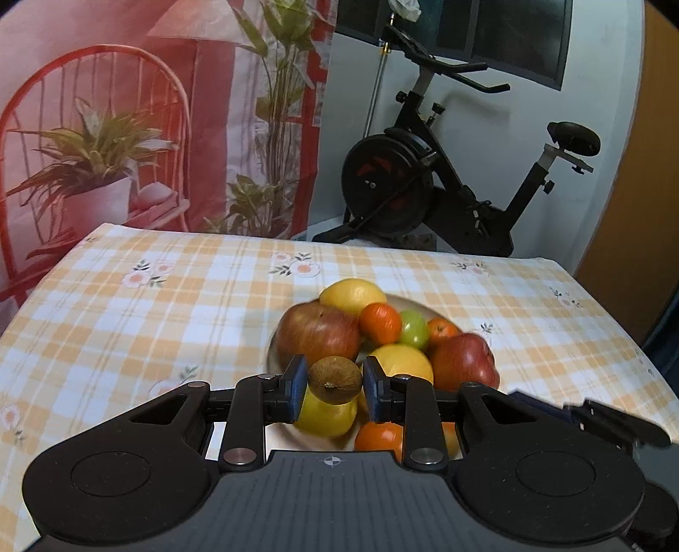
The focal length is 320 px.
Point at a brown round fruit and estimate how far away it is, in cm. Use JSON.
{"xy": [314, 330], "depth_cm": 22.9}
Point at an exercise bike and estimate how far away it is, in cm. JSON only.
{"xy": [390, 192], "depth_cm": 133.7}
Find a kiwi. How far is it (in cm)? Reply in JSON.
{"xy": [335, 380], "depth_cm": 13.9}
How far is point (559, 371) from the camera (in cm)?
29.6
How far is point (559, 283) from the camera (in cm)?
47.5
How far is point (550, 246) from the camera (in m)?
1.194
